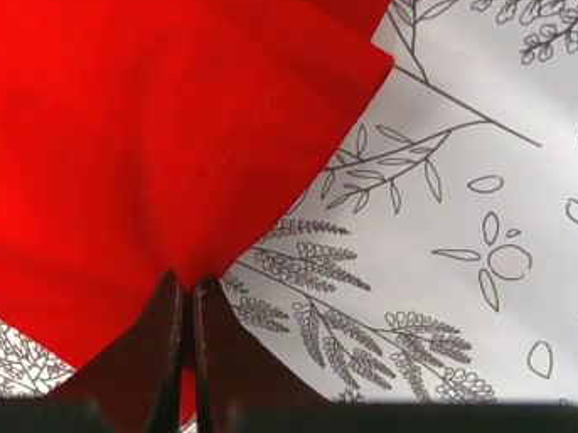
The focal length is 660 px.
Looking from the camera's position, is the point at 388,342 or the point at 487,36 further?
the point at 388,342

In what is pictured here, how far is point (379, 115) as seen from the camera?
13.3 cm

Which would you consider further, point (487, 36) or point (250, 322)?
point (250, 322)

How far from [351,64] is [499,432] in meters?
0.101

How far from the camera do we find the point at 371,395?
159 mm

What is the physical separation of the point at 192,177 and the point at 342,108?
1.31 inches

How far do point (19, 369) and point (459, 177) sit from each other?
0.122 metres

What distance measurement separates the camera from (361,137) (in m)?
0.136

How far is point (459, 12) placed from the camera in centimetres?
12.4

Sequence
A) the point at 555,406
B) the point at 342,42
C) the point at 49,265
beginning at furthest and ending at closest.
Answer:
the point at 49,265, the point at 342,42, the point at 555,406

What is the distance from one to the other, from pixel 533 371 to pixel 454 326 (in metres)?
0.020

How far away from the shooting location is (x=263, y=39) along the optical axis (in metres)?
0.126

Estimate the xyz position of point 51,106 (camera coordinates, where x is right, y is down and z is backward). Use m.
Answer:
(-0.051, -0.023, -0.136)

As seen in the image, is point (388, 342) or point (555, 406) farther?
point (388, 342)

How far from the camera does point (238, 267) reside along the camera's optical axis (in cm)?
15.1

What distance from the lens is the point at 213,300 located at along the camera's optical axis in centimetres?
12.0

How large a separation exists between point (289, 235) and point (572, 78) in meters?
0.062

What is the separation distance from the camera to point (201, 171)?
136mm

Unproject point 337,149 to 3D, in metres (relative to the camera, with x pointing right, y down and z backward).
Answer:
(0.010, -0.014, -0.136)

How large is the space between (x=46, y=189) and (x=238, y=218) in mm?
44

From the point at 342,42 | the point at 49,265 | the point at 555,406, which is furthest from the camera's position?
the point at 49,265

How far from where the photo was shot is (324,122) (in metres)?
0.132

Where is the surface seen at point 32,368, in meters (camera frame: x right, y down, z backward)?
(-0.068, 0.041, -0.171)
